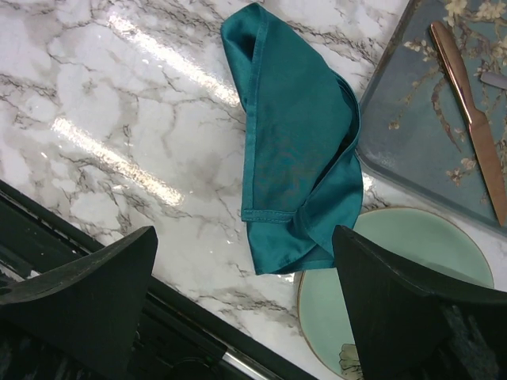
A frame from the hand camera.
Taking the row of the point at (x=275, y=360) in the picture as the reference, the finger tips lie above it.
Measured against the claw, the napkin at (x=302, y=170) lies right.
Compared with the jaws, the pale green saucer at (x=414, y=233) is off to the right.
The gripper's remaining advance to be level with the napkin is 8.5 centimeters.
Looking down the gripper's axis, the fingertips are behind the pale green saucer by 8.9 centimeters.
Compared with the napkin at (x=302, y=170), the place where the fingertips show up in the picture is lower.
